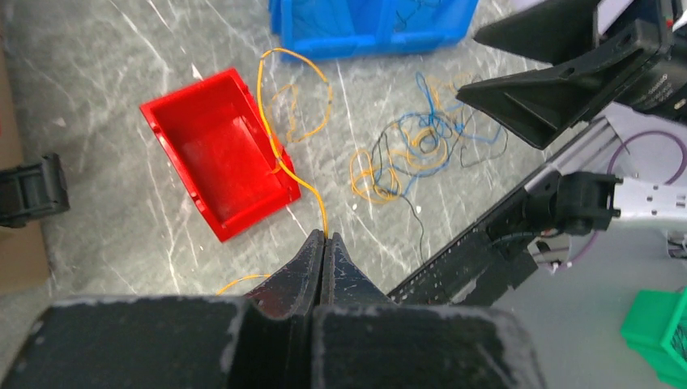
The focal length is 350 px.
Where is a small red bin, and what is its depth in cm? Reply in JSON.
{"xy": [203, 119], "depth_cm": 47.9}
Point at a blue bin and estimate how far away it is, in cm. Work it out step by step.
Pixel: (327, 28)
Edges: (271, 29), (467, 29)
Size in the image = 467 − 271 = 196 px
True size ≈ 31.0 cm
Depth = focal length × true size ÷ size in the image = 350 × 31.0 ÷ 196 = 55.4 cm
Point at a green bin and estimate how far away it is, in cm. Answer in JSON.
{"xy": [654, 326], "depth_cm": 58.3}
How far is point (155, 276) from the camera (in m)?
0.44
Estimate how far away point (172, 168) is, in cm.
46.3
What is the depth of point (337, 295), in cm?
8.0
